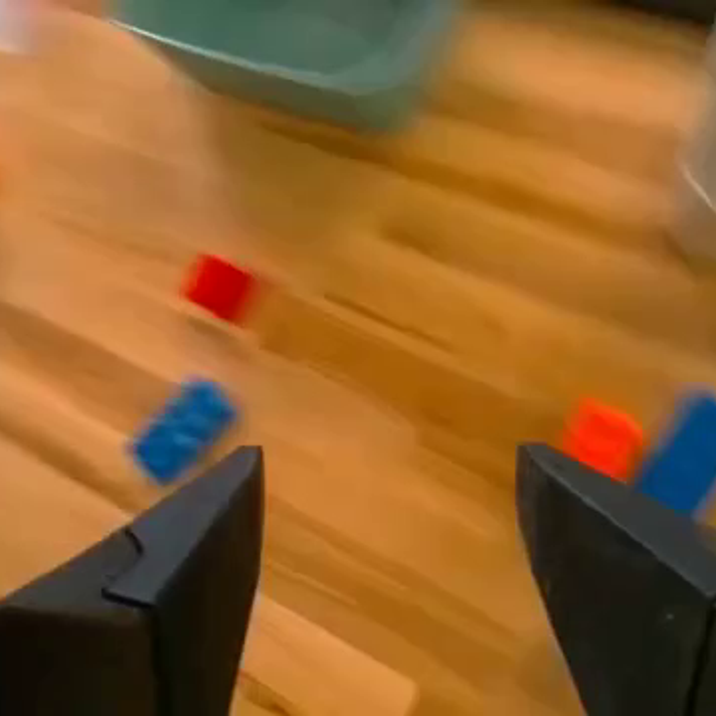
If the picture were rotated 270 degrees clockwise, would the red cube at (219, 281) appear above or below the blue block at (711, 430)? below
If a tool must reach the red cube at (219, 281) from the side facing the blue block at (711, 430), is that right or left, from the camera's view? right
